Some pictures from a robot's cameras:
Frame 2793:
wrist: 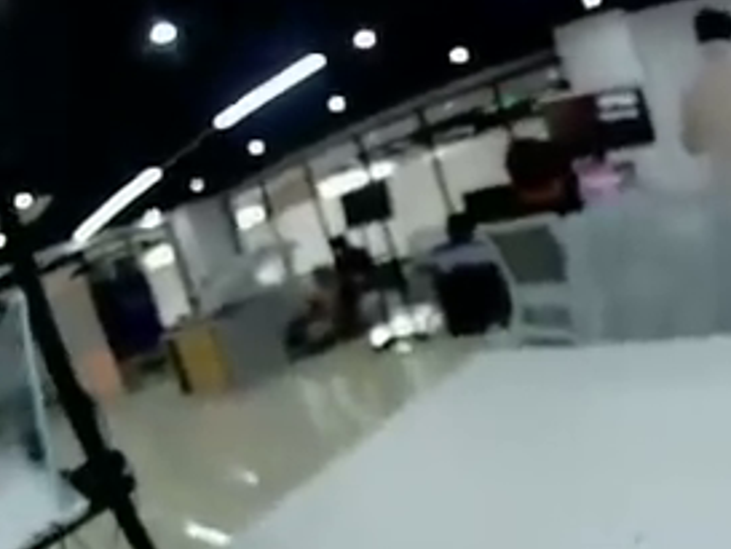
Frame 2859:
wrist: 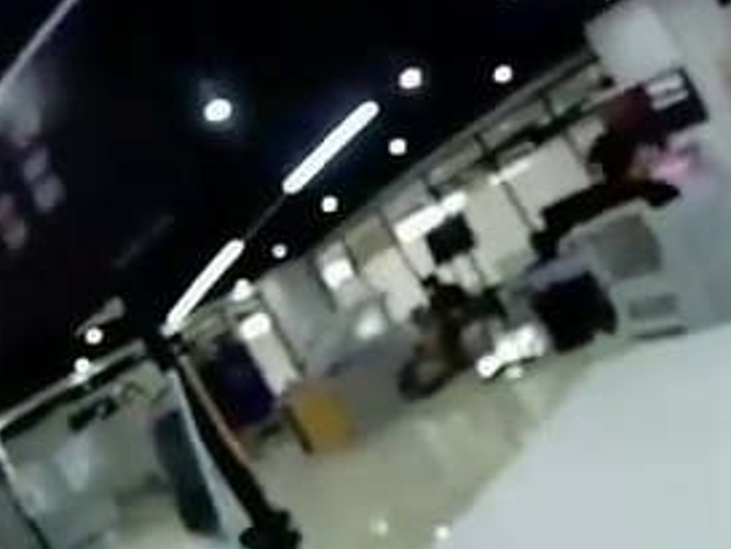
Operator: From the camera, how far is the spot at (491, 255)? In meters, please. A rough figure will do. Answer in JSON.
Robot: {"result_m": 5.3}
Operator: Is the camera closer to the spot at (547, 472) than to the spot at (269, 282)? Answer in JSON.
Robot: {"result": true}
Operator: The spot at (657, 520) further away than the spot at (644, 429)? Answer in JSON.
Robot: {"result": false}
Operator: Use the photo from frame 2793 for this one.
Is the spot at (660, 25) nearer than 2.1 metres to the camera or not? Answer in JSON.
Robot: {"result": false}
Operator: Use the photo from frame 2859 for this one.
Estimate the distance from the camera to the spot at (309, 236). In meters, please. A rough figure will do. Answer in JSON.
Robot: {"result_m": 5.5}
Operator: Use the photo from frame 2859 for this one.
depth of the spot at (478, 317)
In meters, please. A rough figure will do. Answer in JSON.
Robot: {"result_m": 5.2}
